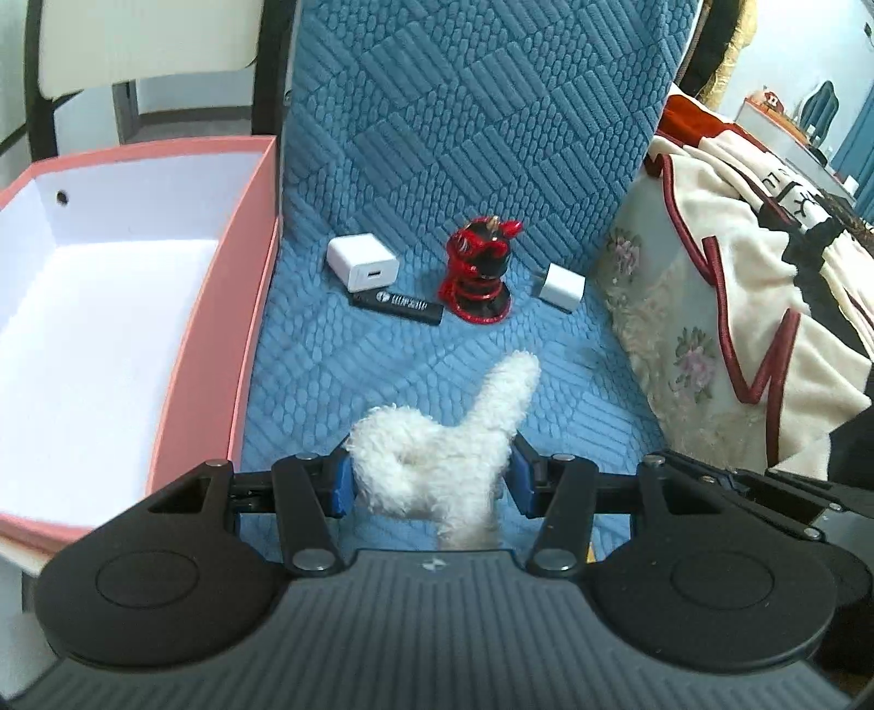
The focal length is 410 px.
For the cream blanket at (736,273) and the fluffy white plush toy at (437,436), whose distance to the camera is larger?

the cream blanket

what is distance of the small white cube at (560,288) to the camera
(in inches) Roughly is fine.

Roughly 16 inches from the viewpoint.

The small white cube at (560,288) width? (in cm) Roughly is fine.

Something like 4 centimeters.

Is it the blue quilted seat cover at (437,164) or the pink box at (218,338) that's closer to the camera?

It's the pink box.

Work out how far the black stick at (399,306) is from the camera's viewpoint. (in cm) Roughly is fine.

The depth is 36 centimeters.

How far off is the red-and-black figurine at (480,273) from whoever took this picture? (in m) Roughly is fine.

It's about 0.35 meters away.

